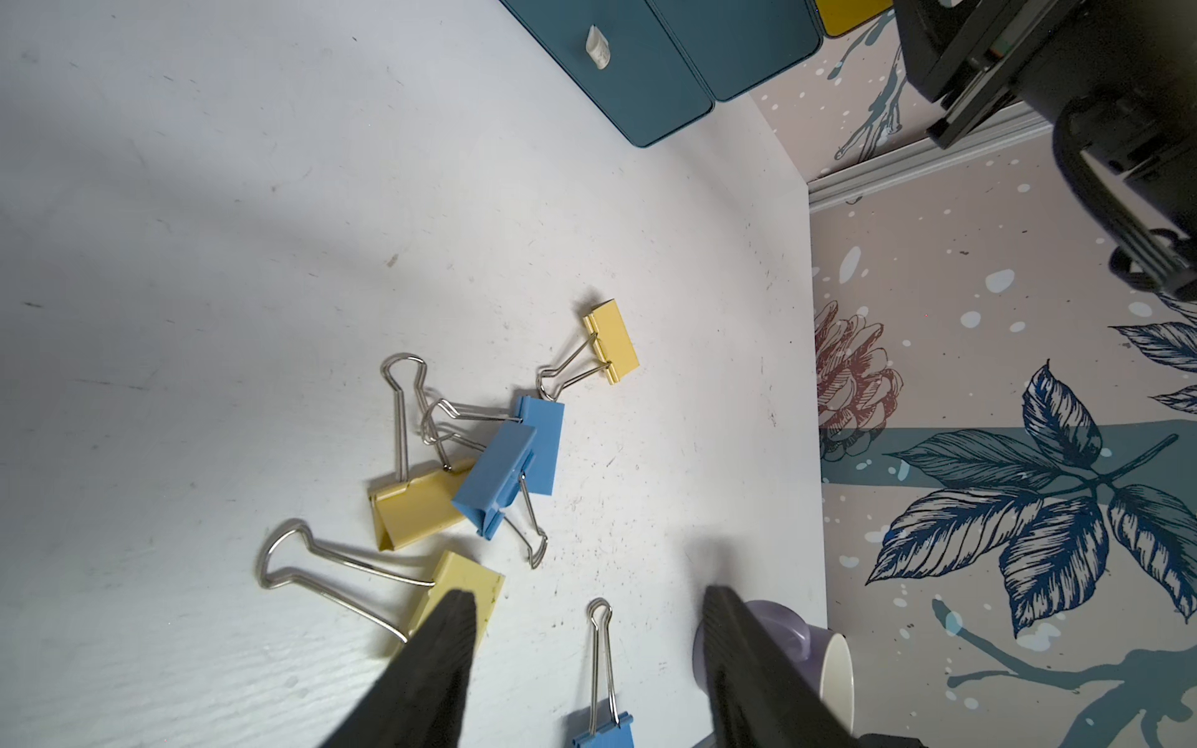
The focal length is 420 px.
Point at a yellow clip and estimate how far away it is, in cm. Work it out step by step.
Position in the image: (605, 320)
Opposite edges: (598, 306), (624, 376)
Span in the image = sqrt((624 - 598)^2 + (376 - 306)^2) = 75 px
Actual span ≈ 5.1 cm
Distance = focal length * actual span / span in the image = 420 * 5.1 / 75 = 28.6 cm
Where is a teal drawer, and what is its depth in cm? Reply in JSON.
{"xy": [646, 89], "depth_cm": 31.4}
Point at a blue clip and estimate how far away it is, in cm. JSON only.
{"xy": [542, 414], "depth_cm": 24.8}
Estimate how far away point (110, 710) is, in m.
0.130
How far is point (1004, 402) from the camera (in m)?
0.589
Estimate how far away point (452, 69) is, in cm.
24.3
